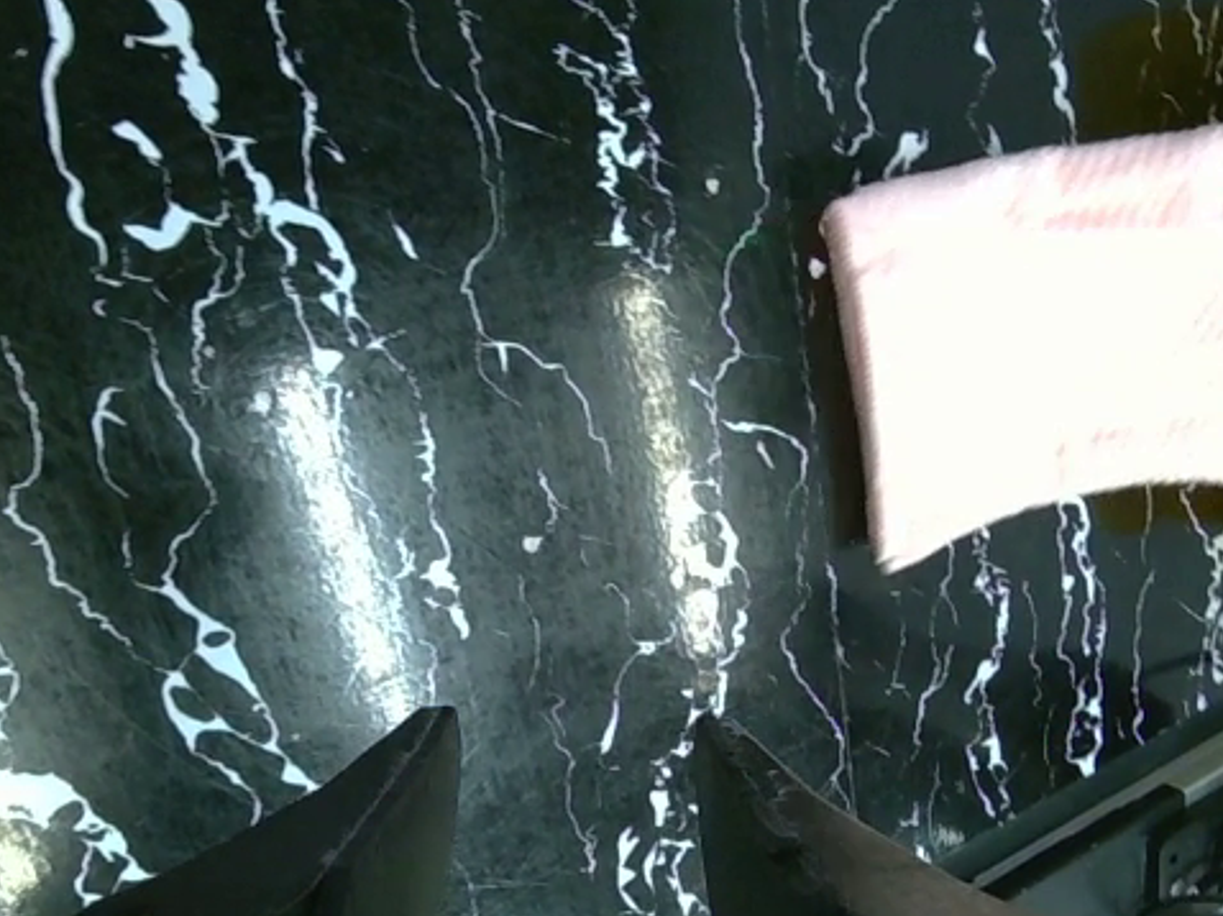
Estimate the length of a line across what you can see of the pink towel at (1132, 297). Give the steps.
Actual size ≈ 12.8 cm
Edges: (1109, 144), (1161, 481)
Size in the image = √((1161 - 1109)² + (481 - 144)²) = 341 px
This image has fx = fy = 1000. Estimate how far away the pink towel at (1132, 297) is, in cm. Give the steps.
Distance = focal length × actual size / size in the image = 1000 × 12.8 / 341 = 37.5 cm
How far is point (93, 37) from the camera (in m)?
0.23
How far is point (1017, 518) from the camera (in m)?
0.41
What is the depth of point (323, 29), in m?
0.25
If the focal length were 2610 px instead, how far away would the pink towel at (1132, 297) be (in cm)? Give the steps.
Distance = focal length × actual size / size in the image = 2610 × 12.8 / 341 = 98.0 cm
